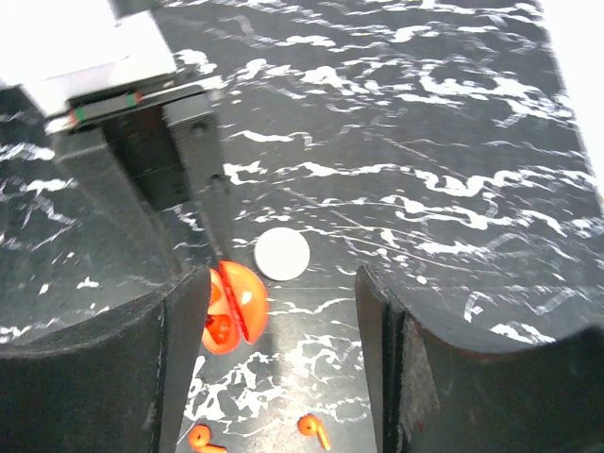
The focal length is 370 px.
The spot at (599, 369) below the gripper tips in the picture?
Yes
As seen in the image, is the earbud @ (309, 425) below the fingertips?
Yes
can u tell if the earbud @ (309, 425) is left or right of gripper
Right
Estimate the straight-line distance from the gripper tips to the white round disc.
About 7.7in
